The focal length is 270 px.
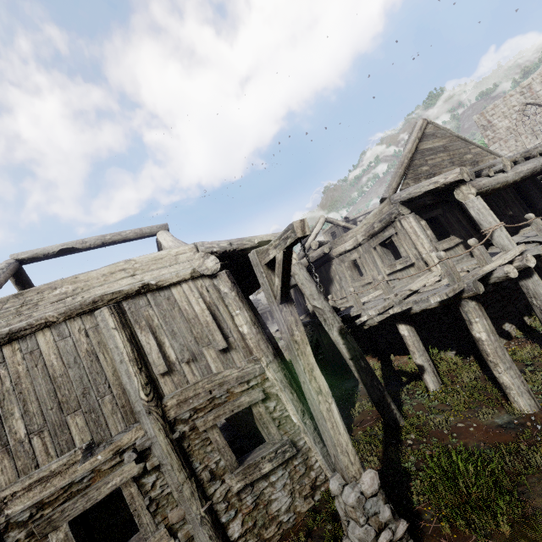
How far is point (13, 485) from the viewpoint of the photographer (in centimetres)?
398

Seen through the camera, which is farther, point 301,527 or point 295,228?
point 301,527

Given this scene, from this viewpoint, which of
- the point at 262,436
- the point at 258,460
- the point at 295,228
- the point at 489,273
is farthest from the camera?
the point at 262,436

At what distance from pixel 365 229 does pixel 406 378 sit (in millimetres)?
5745

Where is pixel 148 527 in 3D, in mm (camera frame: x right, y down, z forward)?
(-1954, 4091, 4328)

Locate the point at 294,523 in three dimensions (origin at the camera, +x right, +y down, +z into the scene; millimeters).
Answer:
(433, 4701, 5039)

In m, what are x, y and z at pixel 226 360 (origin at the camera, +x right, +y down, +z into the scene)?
(-0.93, 1.88, 5.69)

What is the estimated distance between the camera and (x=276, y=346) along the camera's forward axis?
10.9 meters

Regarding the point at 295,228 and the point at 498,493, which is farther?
the point at 498,493

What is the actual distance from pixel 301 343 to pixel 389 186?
844 centimetres

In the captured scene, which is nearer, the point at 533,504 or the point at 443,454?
the point at 533,504

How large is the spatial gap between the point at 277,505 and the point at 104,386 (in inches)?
152

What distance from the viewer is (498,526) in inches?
145

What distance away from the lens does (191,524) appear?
450 cm

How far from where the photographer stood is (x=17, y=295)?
4863 millimetres

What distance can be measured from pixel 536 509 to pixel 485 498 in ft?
1.90

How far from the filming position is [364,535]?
11.5 ft

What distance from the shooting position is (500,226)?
7.07m

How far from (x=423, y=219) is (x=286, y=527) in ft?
31.4

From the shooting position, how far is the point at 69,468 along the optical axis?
428cm

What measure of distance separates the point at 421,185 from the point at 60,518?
36.5ft

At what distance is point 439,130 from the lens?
12070 millimetres

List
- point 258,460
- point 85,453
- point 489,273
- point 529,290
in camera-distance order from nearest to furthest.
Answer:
point 85,453 → point 258,460 → point 489,273 → point 529,290
